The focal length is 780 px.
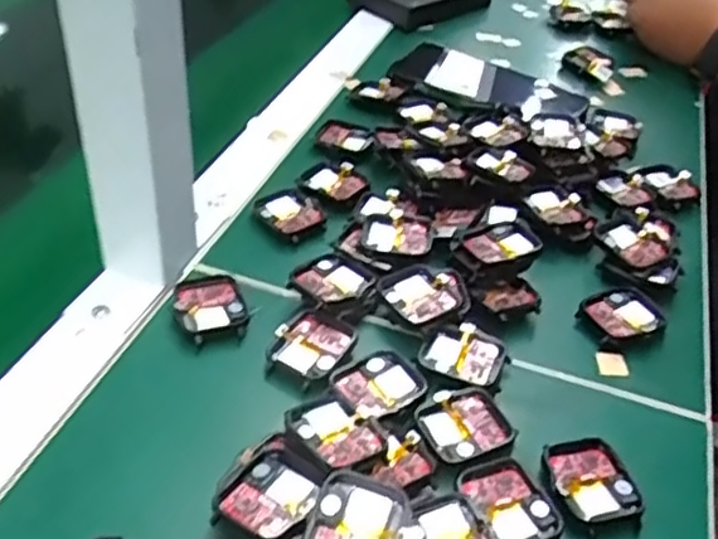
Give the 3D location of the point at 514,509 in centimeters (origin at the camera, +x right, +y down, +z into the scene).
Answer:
(6.9, 10.6, 34.7)

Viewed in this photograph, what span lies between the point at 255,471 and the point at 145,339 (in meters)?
0.112

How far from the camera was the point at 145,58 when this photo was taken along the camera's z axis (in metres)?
0.358

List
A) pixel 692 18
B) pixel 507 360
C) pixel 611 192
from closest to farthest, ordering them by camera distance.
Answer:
pixel 507 360 < pixel 611 192 < pixel 692 18

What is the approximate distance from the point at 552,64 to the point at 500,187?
257 mm

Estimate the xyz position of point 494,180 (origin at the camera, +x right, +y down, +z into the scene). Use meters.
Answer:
(0.090, -0.059, 0.514)

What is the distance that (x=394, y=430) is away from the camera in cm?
37.6

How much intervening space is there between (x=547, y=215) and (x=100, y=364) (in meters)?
0.294

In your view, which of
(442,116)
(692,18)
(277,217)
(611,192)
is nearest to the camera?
(277,217)

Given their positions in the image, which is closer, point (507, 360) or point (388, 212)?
point (507, 360)

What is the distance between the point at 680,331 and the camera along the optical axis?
45.8cm

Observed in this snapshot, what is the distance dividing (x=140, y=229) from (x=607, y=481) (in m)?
0.268

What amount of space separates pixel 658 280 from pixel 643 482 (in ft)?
0.476

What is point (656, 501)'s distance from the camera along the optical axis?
366mm

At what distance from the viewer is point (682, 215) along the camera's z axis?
0.539 m

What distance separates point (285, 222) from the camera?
1.620ft

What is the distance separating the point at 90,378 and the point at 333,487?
0.152 metres

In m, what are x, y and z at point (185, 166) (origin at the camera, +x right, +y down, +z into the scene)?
(-0.094, -0.056, 0.423)

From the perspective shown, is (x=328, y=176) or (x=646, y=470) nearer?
(x=646, y=470)

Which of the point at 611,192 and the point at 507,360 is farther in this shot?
the point at 611,192

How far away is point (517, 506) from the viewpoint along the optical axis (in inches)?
13.70

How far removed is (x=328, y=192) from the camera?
528mm

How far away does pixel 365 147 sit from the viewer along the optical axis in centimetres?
55.9
